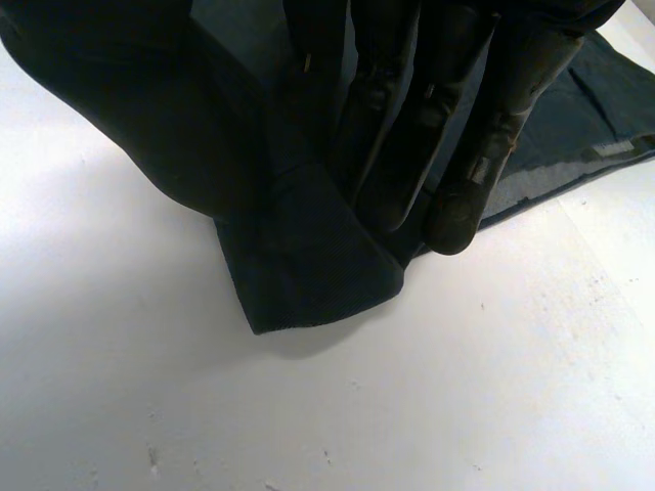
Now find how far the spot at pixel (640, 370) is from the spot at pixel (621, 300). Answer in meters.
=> approx 0.04 meters
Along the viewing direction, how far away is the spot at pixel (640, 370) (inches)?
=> Roughly 7 inches.
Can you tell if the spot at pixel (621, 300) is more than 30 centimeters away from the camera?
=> nope
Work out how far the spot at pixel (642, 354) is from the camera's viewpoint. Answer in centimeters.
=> It's about 19 centimeters away.
